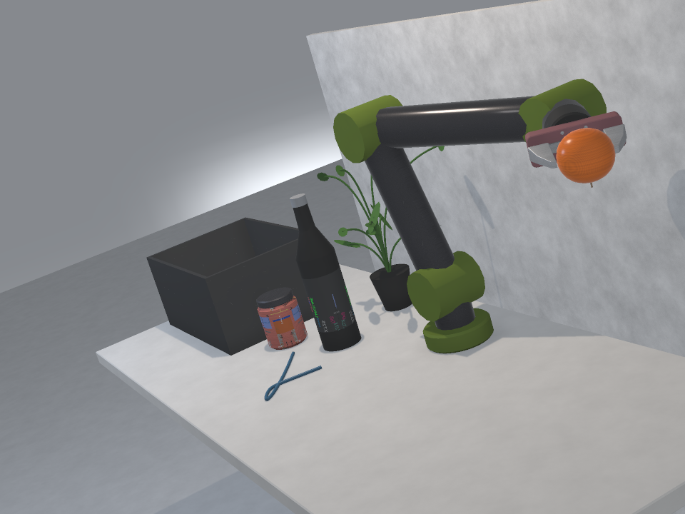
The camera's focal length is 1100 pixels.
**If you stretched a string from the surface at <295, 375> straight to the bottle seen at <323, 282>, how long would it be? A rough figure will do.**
Around 0.2m.

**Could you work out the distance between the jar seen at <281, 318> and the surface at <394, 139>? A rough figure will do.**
~0.5m

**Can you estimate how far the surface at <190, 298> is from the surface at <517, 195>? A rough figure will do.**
Approximately 0.7m.

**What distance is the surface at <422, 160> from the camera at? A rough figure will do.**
It's about 2.4m away.

